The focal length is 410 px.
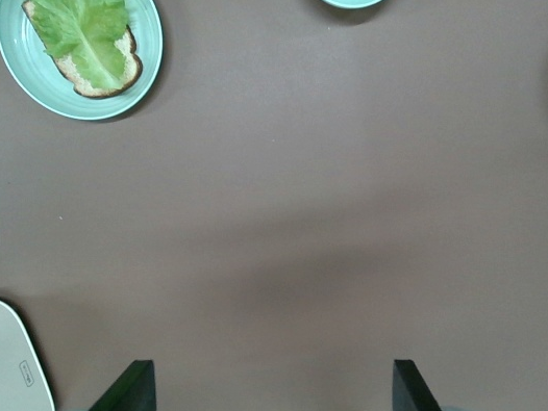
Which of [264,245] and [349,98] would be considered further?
[264,245]

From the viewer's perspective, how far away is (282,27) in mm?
516

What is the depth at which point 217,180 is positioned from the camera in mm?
559

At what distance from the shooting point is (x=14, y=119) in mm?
558

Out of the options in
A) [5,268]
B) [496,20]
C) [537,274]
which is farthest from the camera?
[5,268]

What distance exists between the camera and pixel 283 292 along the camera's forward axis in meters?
0.586

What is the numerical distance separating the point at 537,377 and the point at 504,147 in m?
0.367

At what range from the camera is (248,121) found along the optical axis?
541 mm

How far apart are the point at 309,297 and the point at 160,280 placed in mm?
217

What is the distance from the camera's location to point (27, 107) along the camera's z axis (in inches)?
21.79

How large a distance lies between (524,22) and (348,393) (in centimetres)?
57.9

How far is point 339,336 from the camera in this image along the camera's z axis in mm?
595

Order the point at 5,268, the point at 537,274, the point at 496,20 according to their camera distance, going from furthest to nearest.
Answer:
the point at 5,268, the point at 537,274, the point at 496,20

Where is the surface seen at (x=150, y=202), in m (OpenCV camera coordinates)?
(-0.170, -0.004, 0.570)

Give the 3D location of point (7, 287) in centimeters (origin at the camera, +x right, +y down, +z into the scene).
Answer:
(-38.7, 12.0, 60.6)

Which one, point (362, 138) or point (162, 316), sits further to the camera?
point (162, 316)

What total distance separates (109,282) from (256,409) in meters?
0.298

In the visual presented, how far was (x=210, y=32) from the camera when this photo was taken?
52.3cm

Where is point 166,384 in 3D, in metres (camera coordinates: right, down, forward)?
(-0.166, 0.277, 0.626)

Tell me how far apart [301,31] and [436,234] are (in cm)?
32.9

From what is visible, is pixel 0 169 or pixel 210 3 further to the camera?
pixel 0 169

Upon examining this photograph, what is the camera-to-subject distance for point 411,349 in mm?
593

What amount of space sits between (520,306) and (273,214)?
393 millimetres
